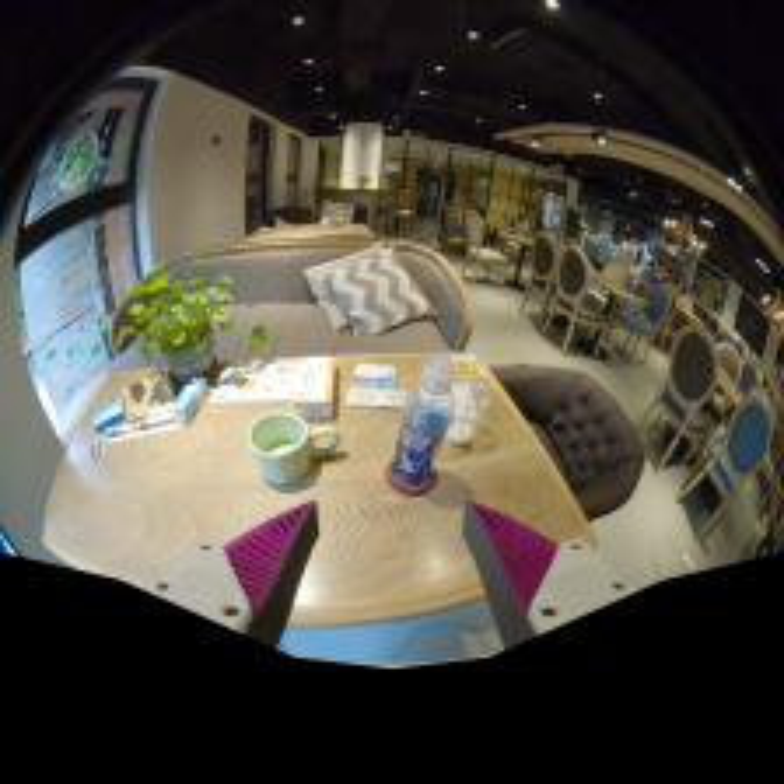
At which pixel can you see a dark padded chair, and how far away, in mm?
x=579, y=428, 899 mm
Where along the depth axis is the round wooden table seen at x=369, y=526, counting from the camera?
433 mm
